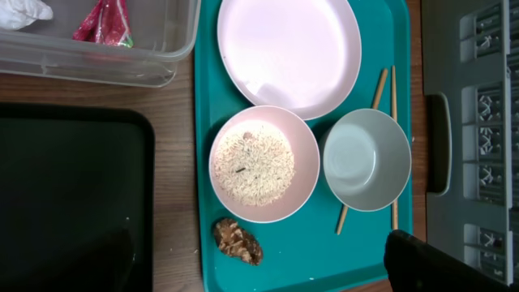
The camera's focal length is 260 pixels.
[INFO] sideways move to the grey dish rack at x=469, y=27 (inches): right by 11.0
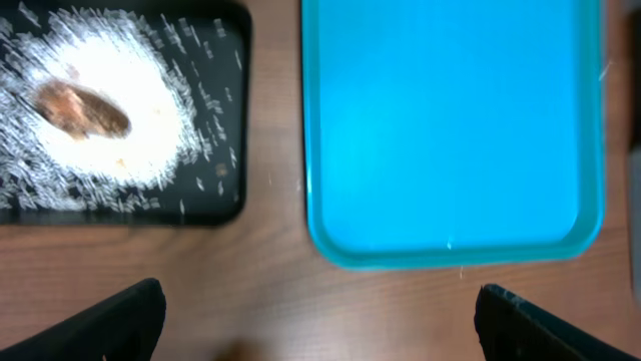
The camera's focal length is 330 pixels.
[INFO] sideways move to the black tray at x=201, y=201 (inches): left by 4.1
